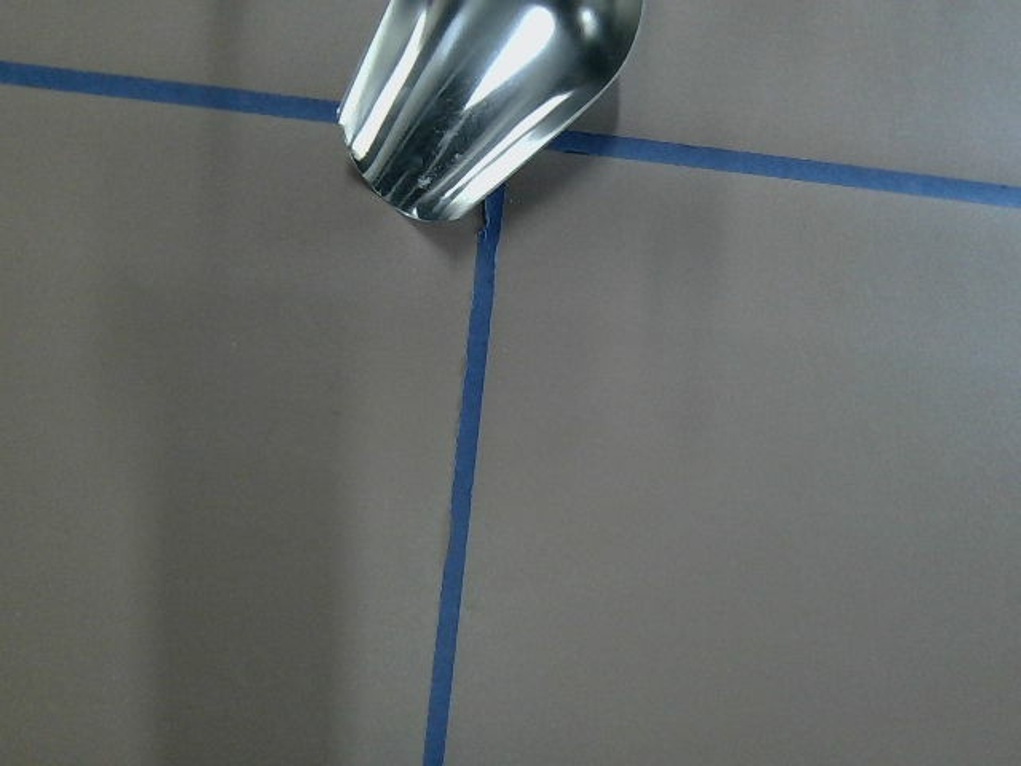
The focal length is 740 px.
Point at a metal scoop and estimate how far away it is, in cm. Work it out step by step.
Position in the image: (466, 86)
Edges: (342, 110), (584, 110)
Size in the image = 584 - 342 = 242 px
Actual size ≈ 10.8 cm
Depth = focal length × actual size / size in the image = 740 × 10.8 / 242 = 33.0 cm
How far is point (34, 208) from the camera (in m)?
0.334
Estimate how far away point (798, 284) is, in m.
0.357
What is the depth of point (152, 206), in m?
0.337
